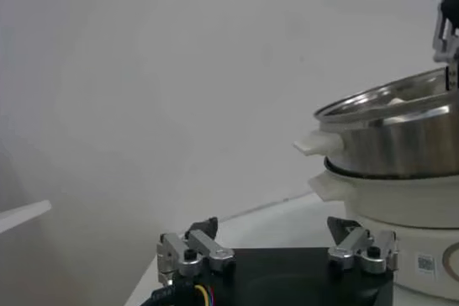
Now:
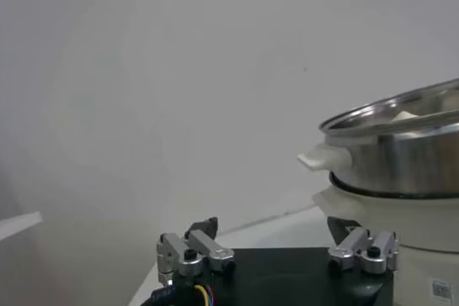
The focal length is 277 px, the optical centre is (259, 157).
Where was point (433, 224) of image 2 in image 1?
[420, 203]
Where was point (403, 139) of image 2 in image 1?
[392, 124]
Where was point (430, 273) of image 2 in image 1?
[418, 249]
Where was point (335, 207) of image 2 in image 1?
[329, 189]
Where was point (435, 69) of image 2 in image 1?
[430, 56]
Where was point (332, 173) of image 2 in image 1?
[326, 158]
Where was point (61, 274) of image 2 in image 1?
[67, 262]
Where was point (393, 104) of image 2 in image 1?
[386, 92]
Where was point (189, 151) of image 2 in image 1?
[188, 141]
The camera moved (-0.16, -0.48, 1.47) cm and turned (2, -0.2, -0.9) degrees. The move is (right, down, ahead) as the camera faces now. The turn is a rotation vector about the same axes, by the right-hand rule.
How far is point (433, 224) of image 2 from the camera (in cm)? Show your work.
Match in image 1: (420, 203)
Lens distortion: small
Corrected for the turn = (420, 203) rotated by (-2, 0.2, 0.9) degrees = (422, 216)
Parallax in x = 422 - 433 = -11 px
Pixels from centre = 422 - 259 = 163 px
Depth = (focal length · move right - pixels from centre · move ahead) / parallax = (277 · (-0.16) - 163 · 1.47) / (-11) = (-44.32 - 239.61) / (-11) = -283.93 / (-11) = 25.8 cm
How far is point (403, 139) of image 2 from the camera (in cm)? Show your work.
Match in image 1: (392, 124)
Lens distortion: small
Corrected for the turn = (392, 124) rotated by (-2, 0.2, 0.9) degrees = (393, 136)
Parallax in x = 393 - 403 = -10 px
Pixels from centre = 393 - 259 = 134 px
Depth = (focal length · move right - pixels from centre · move ahead) / parallax = (277 · (-0.16) - 134 · 1.47) / (-10) = (-44.32 - 196.98) / (-10) = -241.3 / (-10) = 24.1 cm
